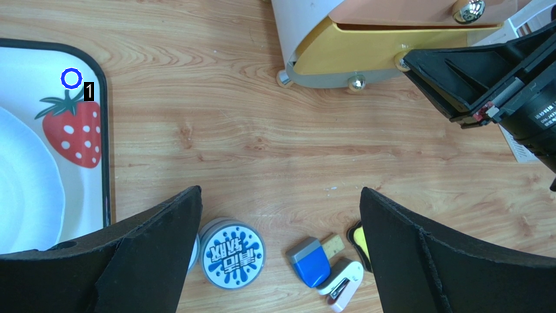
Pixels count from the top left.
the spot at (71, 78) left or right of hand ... left
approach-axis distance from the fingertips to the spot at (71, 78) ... 17.2 cm
